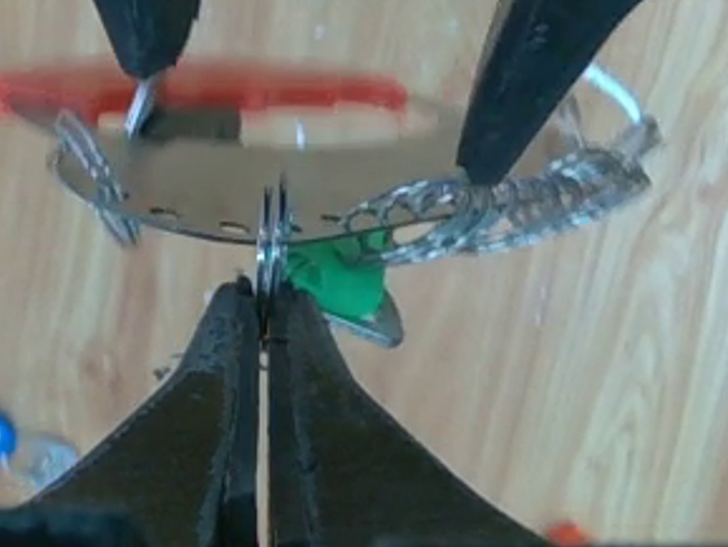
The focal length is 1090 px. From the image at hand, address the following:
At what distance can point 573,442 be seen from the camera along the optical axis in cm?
40.1

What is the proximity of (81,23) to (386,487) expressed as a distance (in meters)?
0.337

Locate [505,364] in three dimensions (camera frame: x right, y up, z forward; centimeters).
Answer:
(4.9, -3.1, 39.6)

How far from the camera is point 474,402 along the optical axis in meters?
0.402

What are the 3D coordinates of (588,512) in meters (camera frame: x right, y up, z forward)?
(0.079, -0.085, 0.407)

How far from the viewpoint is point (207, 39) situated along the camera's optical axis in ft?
1.249

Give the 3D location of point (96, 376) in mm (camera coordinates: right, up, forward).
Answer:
(-105, -40, 425)

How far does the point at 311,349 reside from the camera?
117 mm

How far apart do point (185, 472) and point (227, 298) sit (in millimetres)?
51

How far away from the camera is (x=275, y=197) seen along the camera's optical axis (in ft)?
0.513

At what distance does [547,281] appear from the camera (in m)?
0.385

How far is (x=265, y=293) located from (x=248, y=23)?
0.259 metres

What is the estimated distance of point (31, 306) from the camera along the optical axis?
0.422 metres

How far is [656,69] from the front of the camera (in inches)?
14.15

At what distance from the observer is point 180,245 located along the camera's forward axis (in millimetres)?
404
